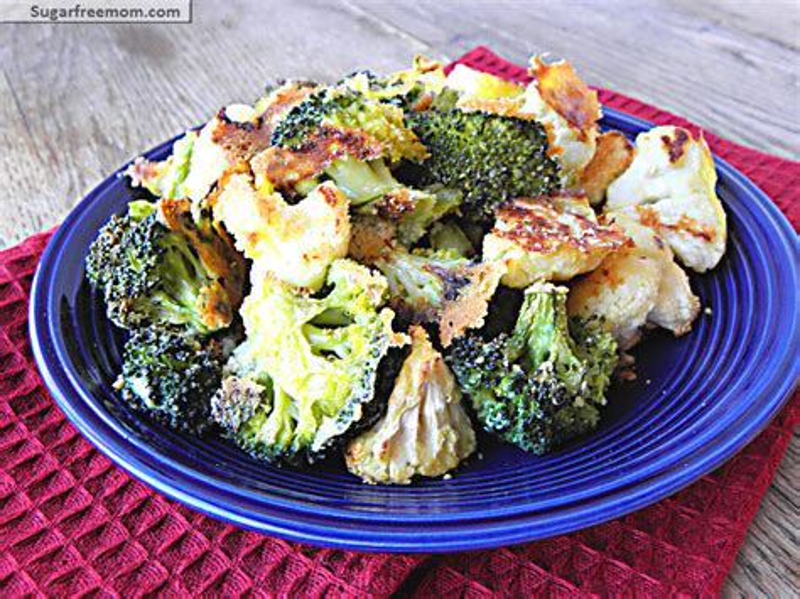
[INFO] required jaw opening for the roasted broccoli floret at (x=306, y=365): 44 millimetres.
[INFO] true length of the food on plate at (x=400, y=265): 178 millimetres.
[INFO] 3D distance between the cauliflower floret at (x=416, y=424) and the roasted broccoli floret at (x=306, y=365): 34 millimetres.
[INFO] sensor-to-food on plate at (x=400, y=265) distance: 377 millimetres.
